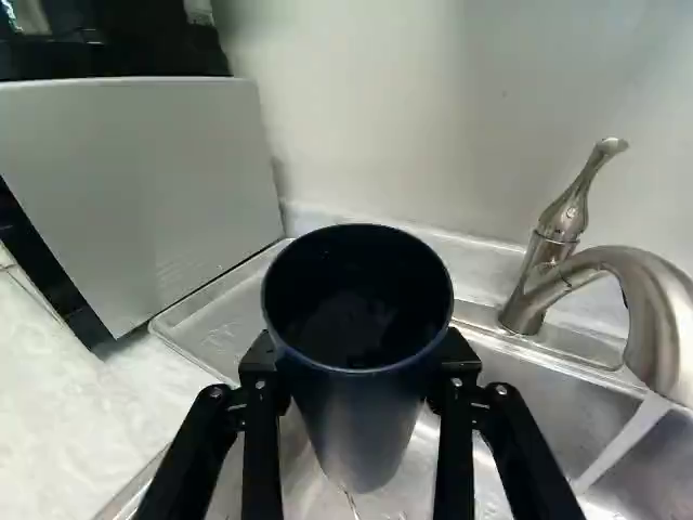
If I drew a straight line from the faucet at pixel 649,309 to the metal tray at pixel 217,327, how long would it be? 18 in
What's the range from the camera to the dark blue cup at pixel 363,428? 4 in
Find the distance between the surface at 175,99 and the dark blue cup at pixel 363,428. 17 in
